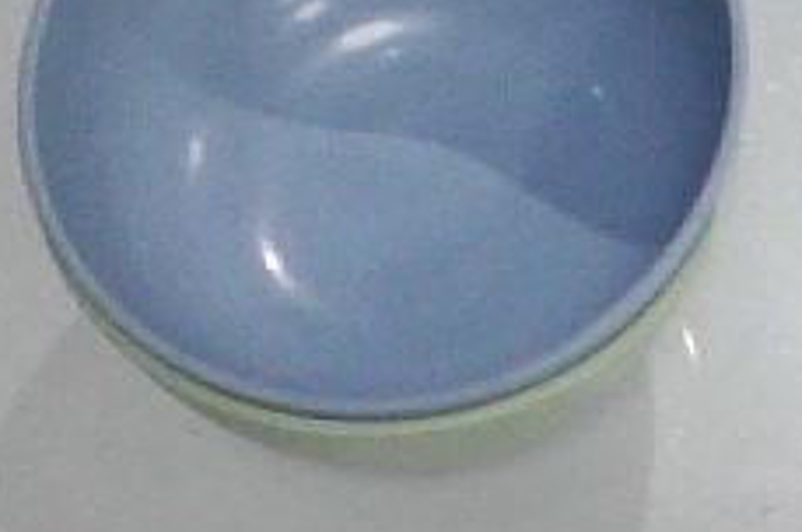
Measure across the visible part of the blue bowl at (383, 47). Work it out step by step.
Physical size ≈ 13.3 cm
Edges: (22, 89), (737, 89)
Size in the image = 737 − 22 = 715 px
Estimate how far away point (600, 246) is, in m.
0.357
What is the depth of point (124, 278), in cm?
32.9
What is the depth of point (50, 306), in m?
0.382
